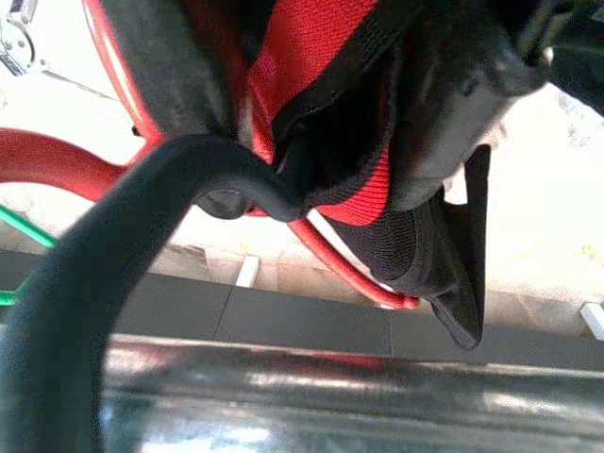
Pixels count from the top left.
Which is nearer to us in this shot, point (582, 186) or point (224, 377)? Point (224, 377).
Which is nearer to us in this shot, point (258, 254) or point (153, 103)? Point (153, 103).
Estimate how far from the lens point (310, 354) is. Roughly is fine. 0.08 m or so.
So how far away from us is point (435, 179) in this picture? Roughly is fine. I'd estimate 0.08 m.
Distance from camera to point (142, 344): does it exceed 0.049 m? Yes.
